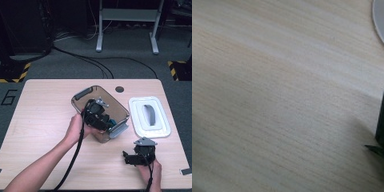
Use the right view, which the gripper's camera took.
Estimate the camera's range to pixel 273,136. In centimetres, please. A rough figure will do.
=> About 10 cm.
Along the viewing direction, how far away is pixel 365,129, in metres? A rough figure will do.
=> The camera is 0.11 m from pixel 365,129.
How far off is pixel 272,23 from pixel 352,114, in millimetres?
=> About 59 mm, straight-line.
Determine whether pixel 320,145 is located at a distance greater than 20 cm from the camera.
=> No
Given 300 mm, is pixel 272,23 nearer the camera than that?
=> Yes
